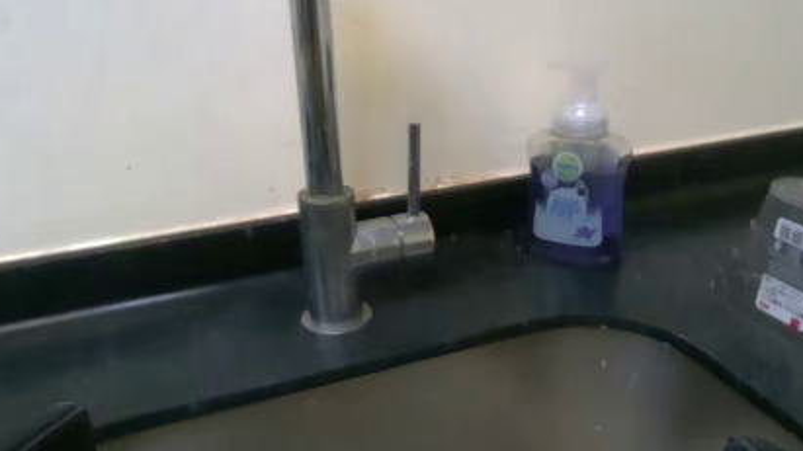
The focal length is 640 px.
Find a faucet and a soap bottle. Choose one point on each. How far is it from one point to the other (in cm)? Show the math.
Faucet: pixel (348, 245), depth ~ 40.5 cm
Soap bottle: pixel (577, 153), depth ~ 48.1 cm
Difference across the image ~ 17.8 cm
Depth difference = 48.1 - 40.5 = 7.6 cm
Distance = sqrt(difference across the image**2 + depth difference**2) = sqrt(17.8**2 + 7.6**2) = 19.4 cm
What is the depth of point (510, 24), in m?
0.508
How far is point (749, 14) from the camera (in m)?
0.586
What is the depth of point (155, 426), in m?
0.351
